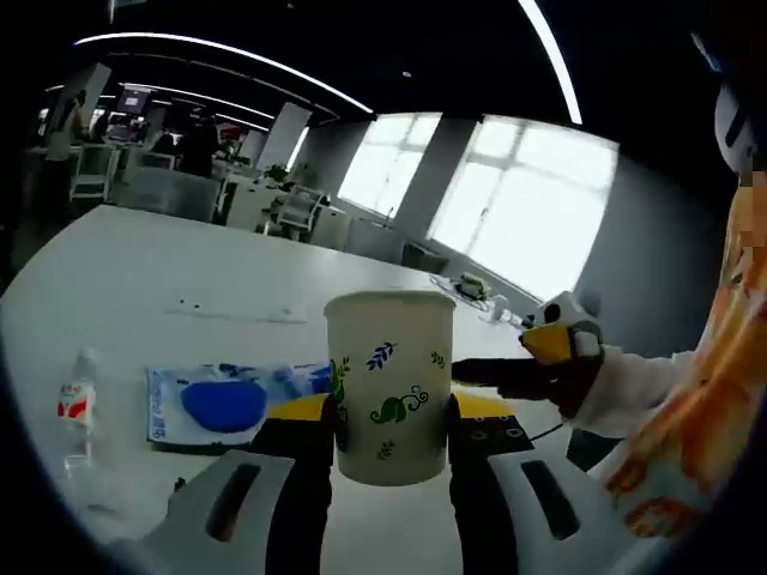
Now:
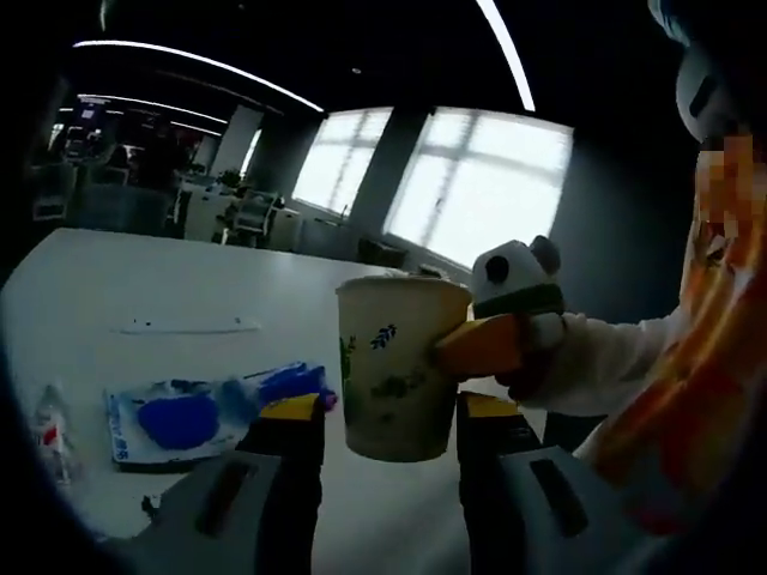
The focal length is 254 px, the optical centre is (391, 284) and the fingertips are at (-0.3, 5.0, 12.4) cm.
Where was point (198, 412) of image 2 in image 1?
[245, 397]
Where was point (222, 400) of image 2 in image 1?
[271, 388]
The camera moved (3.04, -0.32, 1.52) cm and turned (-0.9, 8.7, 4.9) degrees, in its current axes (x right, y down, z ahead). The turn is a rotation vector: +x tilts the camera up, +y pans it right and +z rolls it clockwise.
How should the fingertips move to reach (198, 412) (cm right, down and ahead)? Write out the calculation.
In image 1: (245, 397)
Lens distortion: too large to triangulate
Estimated depth ~ 21.0 cm
Right of the camera ~ -23.4 cm
Down from the camera ~ 15.5 cm
From the fingertips = (right, down, depth) - fingertips = (-23.4, 15.5, 21.0) - (-0.3, 5.0, 12.4) = (-23.1, 10.5, 8.6) cm
Would closing now pinch that exact spot? no
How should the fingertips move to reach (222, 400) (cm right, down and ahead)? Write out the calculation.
In image 1: (271, 388)
Lens distortion: too large to triangulate
Estimated depth ~ 24.7 cm
Right of the camera ~ -21.7 cm
Down from the camera ~ 14.9 cm
From the fingertips = (right, down, depth) - fingertips = (-21.7, 14.9, 24.7) - (-0.3, 5.0, 12.4) = (-21.4, 9.9, 12.3) cm
Would closing now pinch that exact spot? no
